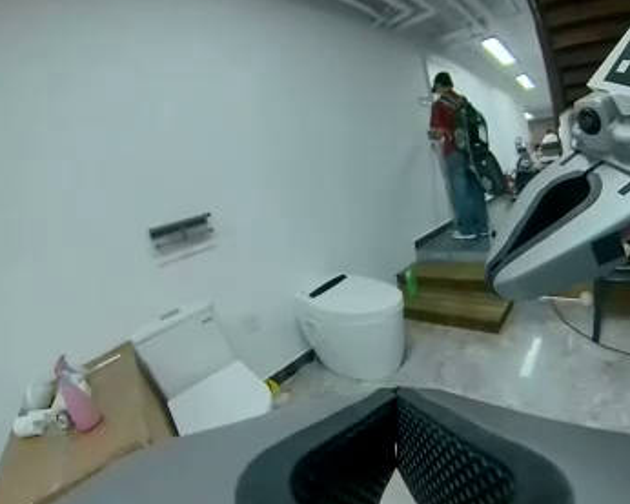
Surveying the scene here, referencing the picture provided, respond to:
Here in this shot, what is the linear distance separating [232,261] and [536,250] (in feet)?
5.17

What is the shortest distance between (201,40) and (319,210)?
4.207ft

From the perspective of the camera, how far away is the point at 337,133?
198.6 centimetres

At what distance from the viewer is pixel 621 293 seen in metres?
1.10

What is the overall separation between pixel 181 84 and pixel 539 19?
3.30 meters

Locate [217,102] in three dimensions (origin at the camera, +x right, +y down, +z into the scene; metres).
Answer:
(-0.583, -0.826, 1.481)

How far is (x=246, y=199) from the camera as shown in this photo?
5.306 ft

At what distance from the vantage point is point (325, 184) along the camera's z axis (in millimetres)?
1933

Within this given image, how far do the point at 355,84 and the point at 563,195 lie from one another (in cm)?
238.0

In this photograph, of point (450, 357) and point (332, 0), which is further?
point (332, 0)

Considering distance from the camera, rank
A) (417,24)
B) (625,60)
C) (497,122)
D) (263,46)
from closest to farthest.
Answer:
(625,60) → (263,46) → (417,24) → (497,122)

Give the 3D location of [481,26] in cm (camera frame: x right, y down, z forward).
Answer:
(172.7, -267.1, 221.8)

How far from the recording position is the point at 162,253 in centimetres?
137.0

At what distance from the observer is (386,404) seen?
0.10 meters

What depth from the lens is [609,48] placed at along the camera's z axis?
1358mm

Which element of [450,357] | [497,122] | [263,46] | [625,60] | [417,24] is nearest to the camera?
[625,60]

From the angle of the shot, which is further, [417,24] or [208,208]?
[417,24]

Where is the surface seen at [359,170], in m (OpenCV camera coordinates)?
(0.336, -0.656, 2.125)

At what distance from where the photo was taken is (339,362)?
1568 mm

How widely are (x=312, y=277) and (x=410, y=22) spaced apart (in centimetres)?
263.4

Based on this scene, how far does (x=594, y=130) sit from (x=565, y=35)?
139.30 inches

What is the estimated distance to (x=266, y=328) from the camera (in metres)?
1.70

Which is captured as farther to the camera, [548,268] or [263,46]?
[263,46]
